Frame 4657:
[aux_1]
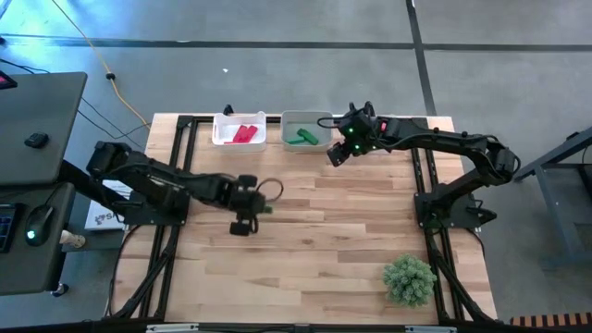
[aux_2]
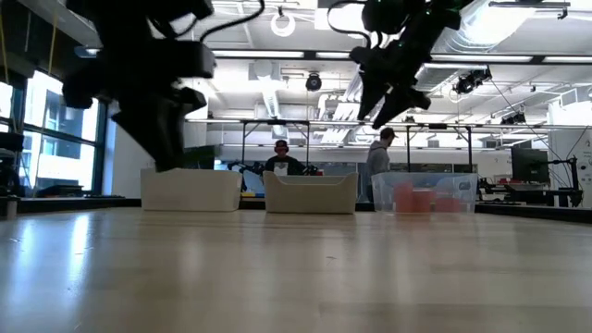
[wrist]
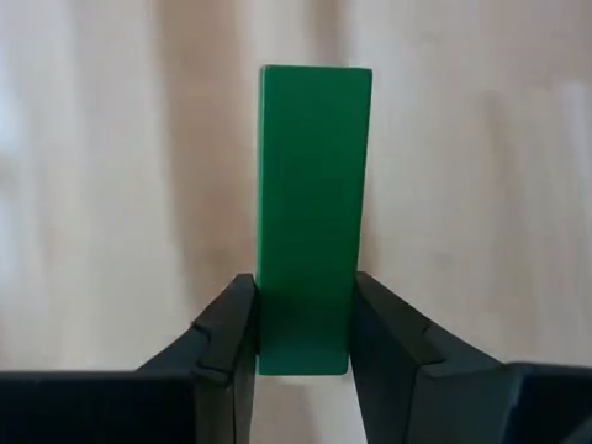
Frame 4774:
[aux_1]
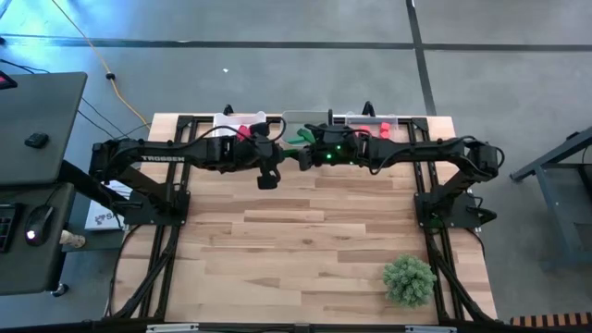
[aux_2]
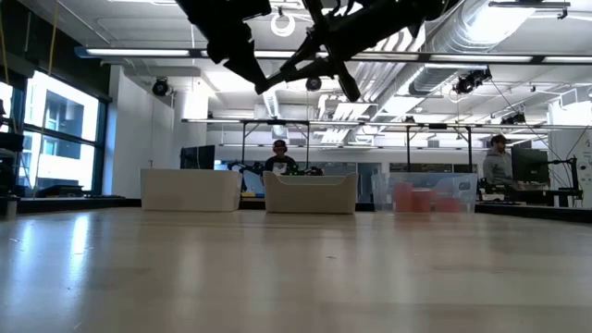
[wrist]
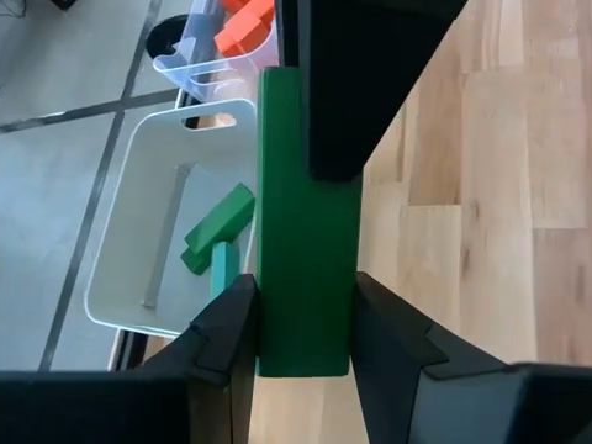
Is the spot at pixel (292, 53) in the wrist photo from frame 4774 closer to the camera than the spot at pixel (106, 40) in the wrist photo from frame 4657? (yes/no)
Yes.
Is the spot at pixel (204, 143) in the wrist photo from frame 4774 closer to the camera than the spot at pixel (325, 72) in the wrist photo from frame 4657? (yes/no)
No.
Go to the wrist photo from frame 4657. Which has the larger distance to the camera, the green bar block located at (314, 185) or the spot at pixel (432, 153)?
spot at pixel (432, 153)
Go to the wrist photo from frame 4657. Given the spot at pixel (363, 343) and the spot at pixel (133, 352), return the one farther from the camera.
spot at pixel (133, 352)
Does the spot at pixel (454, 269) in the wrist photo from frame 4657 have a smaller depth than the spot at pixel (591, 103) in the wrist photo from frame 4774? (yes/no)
Yes.
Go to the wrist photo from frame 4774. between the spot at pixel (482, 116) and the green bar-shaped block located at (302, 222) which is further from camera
spot at pixel (482, 116)
